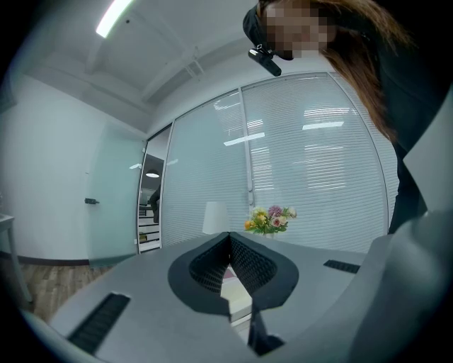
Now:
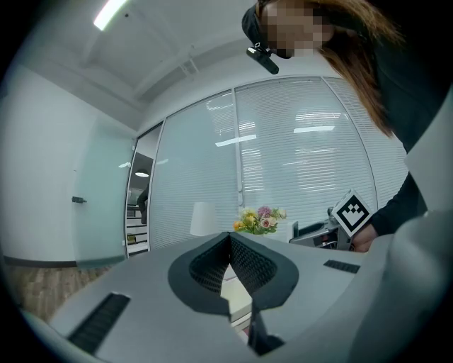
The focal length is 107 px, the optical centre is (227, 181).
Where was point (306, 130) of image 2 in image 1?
[315, 126]
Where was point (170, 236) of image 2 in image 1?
[181, 234]
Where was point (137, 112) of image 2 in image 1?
[146, 115]
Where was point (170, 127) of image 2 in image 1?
[179, 129]
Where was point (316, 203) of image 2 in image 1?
[326, 202]
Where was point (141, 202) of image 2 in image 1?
[153, 202]
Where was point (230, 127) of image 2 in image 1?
[238, 126]
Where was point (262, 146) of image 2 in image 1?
[271, 145]
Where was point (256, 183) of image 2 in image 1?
[266, 183]
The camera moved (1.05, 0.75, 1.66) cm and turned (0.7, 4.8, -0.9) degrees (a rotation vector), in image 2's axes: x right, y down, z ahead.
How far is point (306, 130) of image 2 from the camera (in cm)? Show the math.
In image 1: (315, 126)
Lens distortion: too large to triangulate
Depth by eye ~ 69.4 cm
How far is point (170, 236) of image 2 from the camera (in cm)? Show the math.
In image 1: (181, 234)
Lens distortion: too large to triangulate
Depth by eye ~ 92.7 cm
